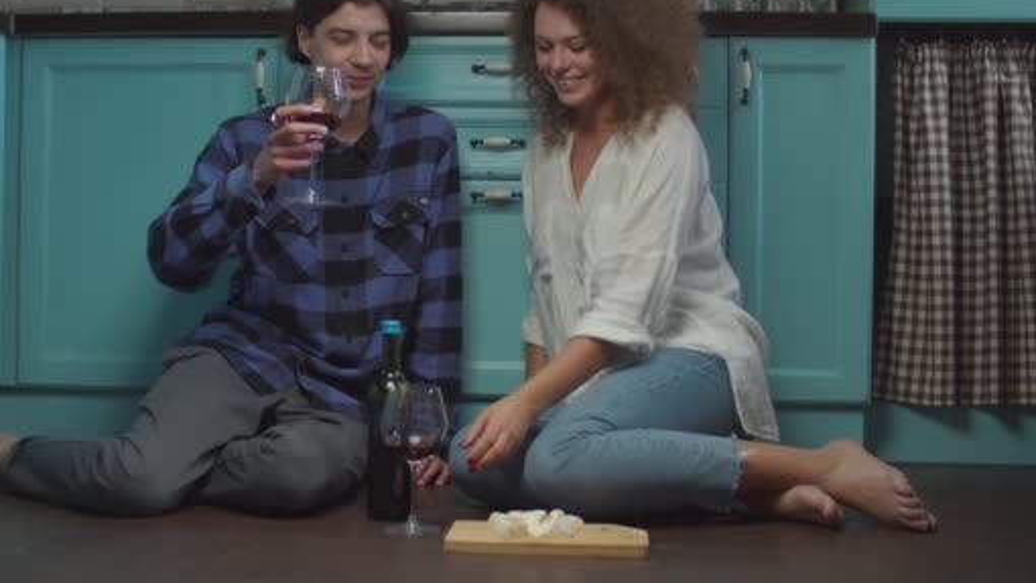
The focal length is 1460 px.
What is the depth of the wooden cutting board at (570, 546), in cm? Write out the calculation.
Edge pixels: (445, 535), (650, 542)
Real span ≈ 29.2 cm
Apparent span = √((650 − 445)² + (542 − 535)²) = 205 px
Depth = focal length × real span / apparent span = 1460 × 29.2 / 205 = 208.0 cm
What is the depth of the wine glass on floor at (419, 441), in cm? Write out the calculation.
Edge pixels: (436, 386), (410, 537)
Real span ≈ 21.4 cm
Apparent span = √((436 − 410)² + (537 − 386)²) = 153 px
Depth = focal length × real span / apparent span = 1460 × 21.4 / 153 = 204.2 cm
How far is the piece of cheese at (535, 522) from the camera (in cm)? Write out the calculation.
Edge pixels: (489, 525), (584, 522)
Real span ≈ 13.7 cm
Apparent span = √((584 − 489)² + (525 − 522)²) = 95 px
Depth = focal length × real span / apparent span = 1460 × 13.7 / 95 = 210.5 cm
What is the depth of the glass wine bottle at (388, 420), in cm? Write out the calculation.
Edge pixels: (388, 319), (388, 523)
Real span ≈ 31.8 cm
Apparent span = 523 − 319 = 204 px
Depth = focal length × real span / apparent span = 1460 × 31.8 / 204 = 227.6 cm
